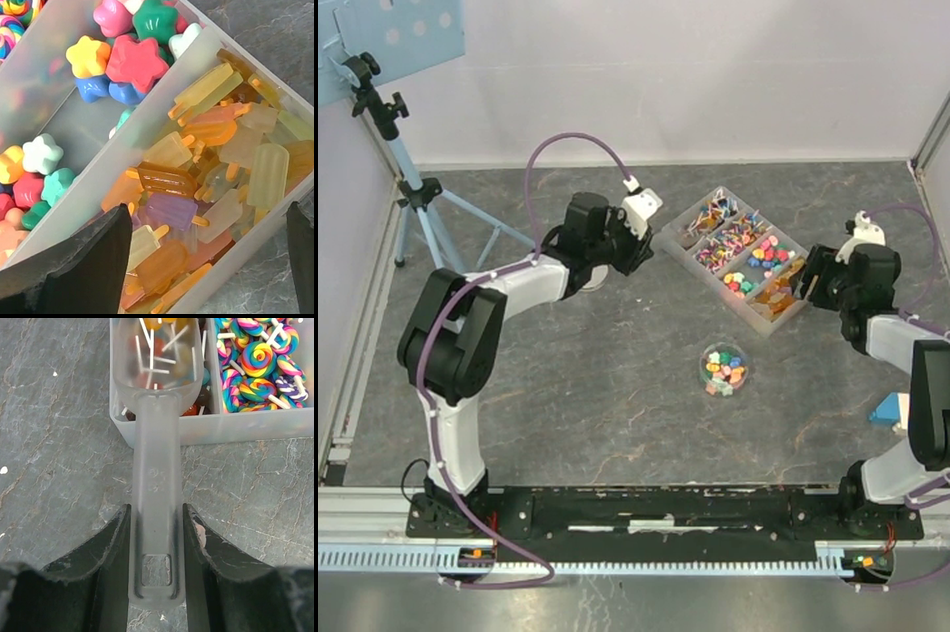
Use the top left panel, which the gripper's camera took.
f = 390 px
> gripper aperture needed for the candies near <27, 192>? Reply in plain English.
About 18 mm across.
